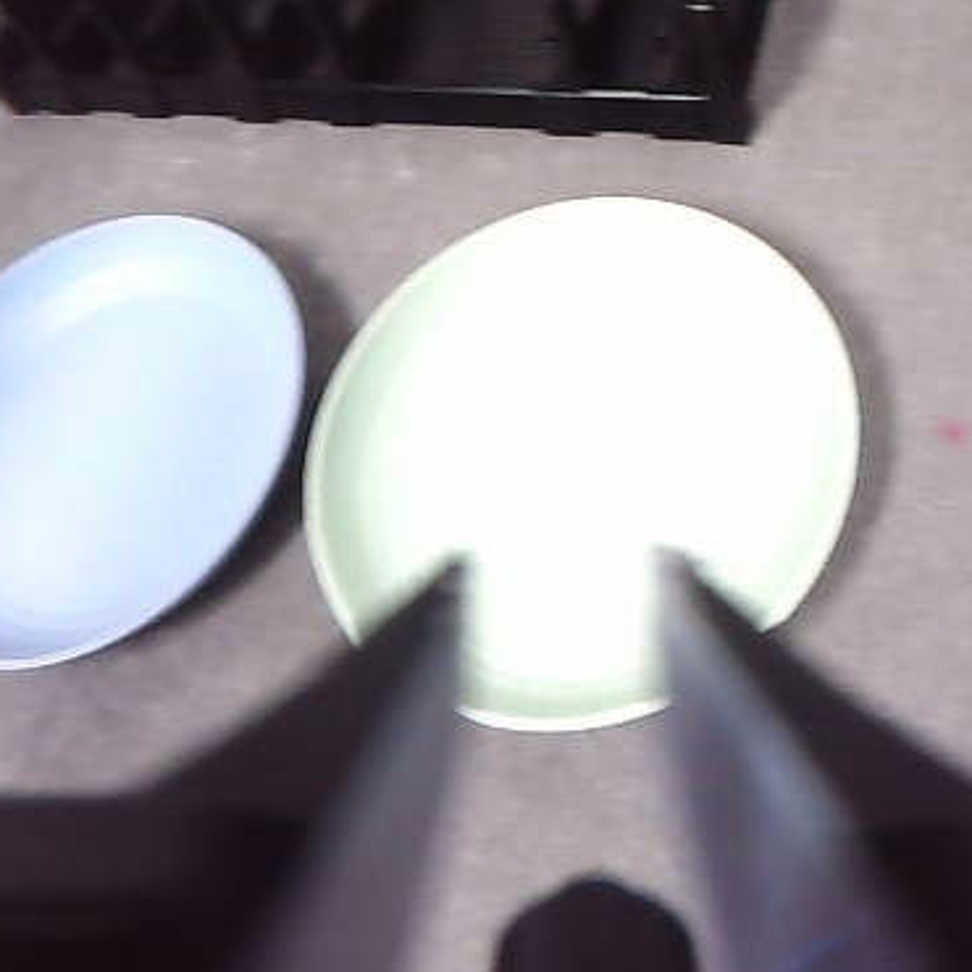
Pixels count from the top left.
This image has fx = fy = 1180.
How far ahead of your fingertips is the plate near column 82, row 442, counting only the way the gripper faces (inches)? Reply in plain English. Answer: About 13.6 inches, forward only.
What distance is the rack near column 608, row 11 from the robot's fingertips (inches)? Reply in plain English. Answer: My estimate: 16.7 inches.
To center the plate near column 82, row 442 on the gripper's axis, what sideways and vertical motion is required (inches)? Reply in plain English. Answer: In the end effector's frame, pointing the fingers straight at the plate near column 82, row 442 calls for a shift of 8.4 inches to the left and 5.9 inches down.
